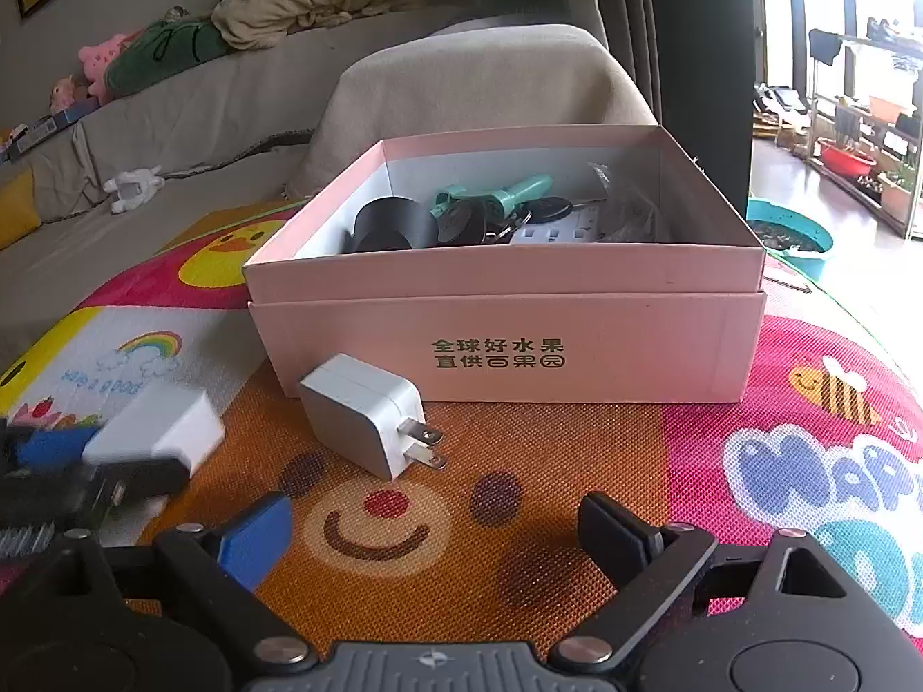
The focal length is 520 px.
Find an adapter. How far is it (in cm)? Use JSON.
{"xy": [363, 410], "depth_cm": 16.7}
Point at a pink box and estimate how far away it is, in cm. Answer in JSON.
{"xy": [517, 323], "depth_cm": 18.0}
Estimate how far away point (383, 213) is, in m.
0.27
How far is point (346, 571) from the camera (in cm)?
15.7
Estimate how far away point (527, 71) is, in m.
0.39
